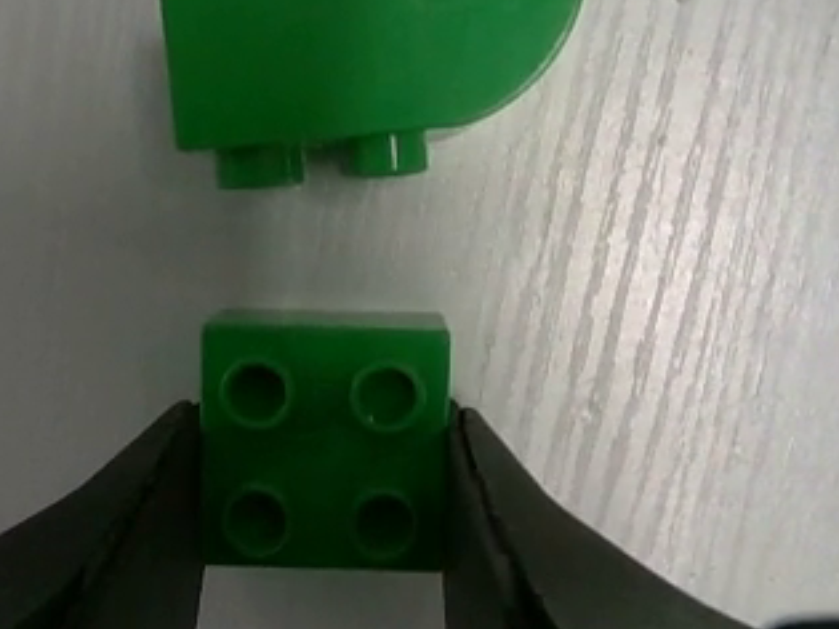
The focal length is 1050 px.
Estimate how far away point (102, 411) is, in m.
0.151
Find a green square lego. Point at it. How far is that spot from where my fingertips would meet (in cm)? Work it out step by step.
Where the fingertips would meet: at (326, 430), depth ~ 14.9 cm
Green square lego: at (326, 411), depth ~ 13.0 cm
Ahead = object depth - fingertip depth = 13.0 - 14.9 = -1.9 cm
Right of the fingertips ~ 0.1 cm
Down from the fingertips ~ -0.4 cm
Distance = sqrt(ahead**2 + right**2 + down**2) = sqrt((-1.9)**2 + 0.1**2 + (-0.4)**2) = 1.9 cm
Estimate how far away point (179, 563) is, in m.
0.117
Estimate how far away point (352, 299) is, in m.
0.148
